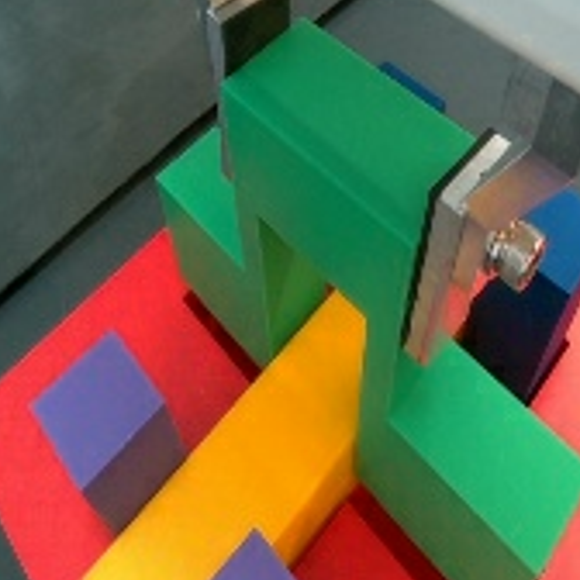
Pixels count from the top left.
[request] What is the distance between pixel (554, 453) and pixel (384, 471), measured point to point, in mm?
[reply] 52
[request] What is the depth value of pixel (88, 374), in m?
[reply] 0.165
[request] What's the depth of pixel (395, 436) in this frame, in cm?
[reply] 16.1
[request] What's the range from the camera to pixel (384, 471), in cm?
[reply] 17.7
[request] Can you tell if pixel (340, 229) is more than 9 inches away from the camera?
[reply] no
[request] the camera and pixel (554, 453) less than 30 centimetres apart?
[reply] yes
